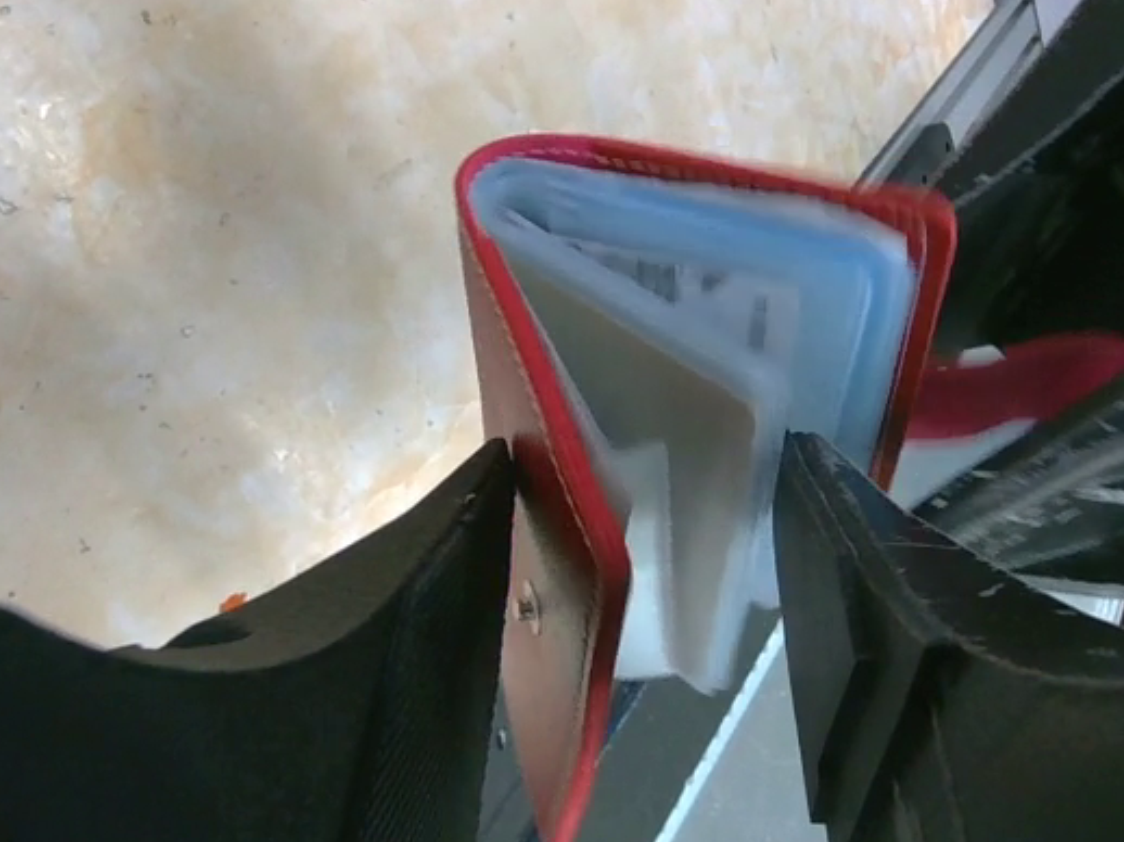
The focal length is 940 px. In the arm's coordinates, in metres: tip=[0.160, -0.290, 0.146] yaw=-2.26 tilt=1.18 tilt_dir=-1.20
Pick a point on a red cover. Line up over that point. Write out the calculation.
Red cover: at (569, 578)
Going straight down, the gripper lands at: (657, 456)
Error right in the image: about -0.030 m
Error up in the image: about -0.013 m
Image right, in the arm's axes = (cos(yaw), sin(yaw)) = (cos(-2.26), sin(-2.26)) = (-0.636, -0.772)
Image up, in the arm's axes = (-sin(yaw), cos(yaw)) = (0.772, -0.636)
Move = error right * image right + error up * image up = -0.030 * (-0.636, -0.772) + (-0.013) * (0.772, -0.636) = (0.009, 0.031) m
Target = tip + move = (0.160, -0.290) + (0.009, 0.031) = (0.169, -0.259) m
Length of the move = sqrt(0.009^2 + 0.031^2) = 0.032 m
Lined up to begin with (within 0.02 m)? 0.032 >= 0.02, so no
